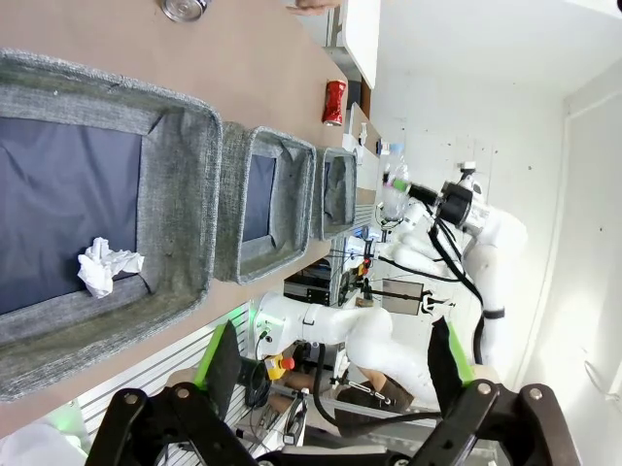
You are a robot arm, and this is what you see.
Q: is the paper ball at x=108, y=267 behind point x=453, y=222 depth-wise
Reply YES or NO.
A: NO
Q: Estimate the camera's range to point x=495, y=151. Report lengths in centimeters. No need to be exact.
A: Point x=495, y=151 sits about 308 cm away.
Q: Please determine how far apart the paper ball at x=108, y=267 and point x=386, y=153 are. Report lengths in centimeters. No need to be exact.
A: It comes to 305 cm.
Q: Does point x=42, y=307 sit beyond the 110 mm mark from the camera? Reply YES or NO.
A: YES
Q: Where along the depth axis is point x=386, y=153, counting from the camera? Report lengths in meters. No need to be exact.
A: Depth: 3.11 m.
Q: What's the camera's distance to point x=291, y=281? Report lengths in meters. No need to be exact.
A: 2.29 m, roughly.
